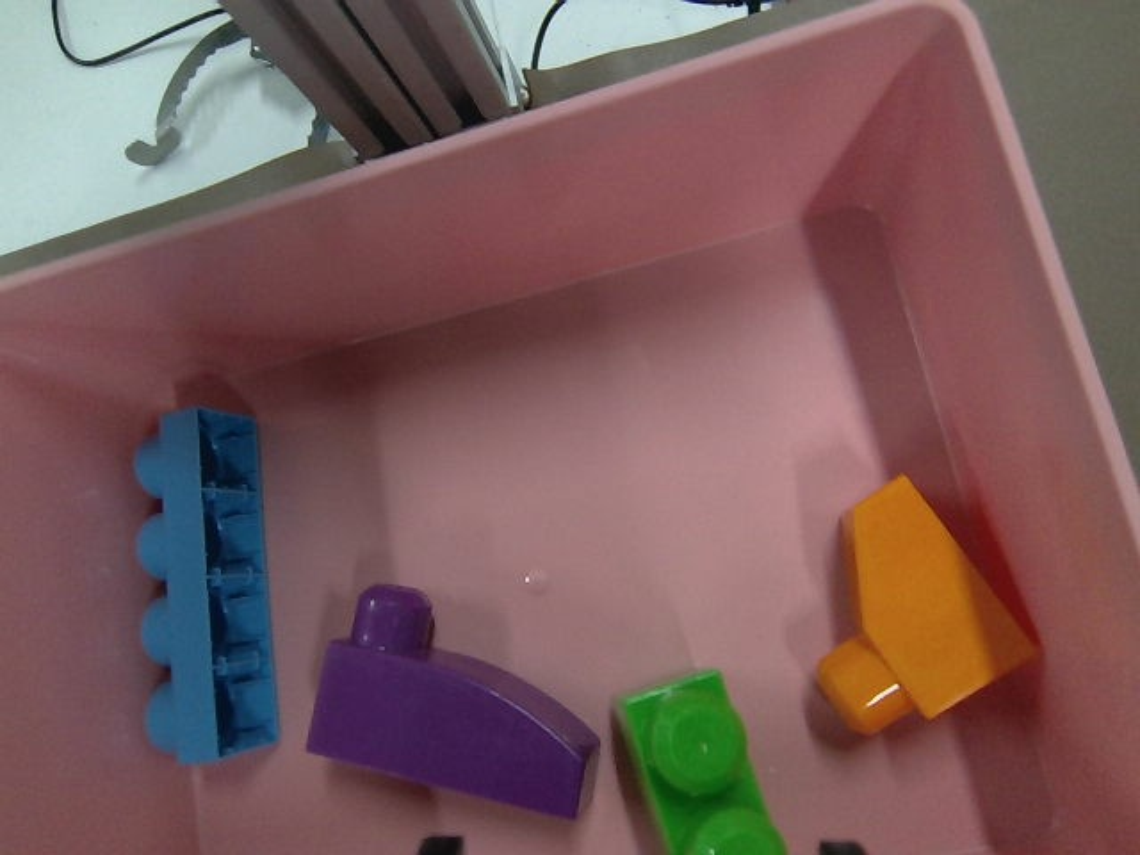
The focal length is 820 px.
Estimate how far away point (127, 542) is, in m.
0.32
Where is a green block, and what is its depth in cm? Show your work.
Position in the image: (683, 729)
Opposite edges: (646, 795), (747, 760)
Apparent size = sqrt((747 - 646)^2 + (795 - 760)^2) = 107 px
True size: about 3.3 cm
Depth = focal length * true size / apparent size = 820 * 3.3 / 107 = 25.3 cm
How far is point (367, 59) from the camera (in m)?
0.27
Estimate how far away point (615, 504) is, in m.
0.30
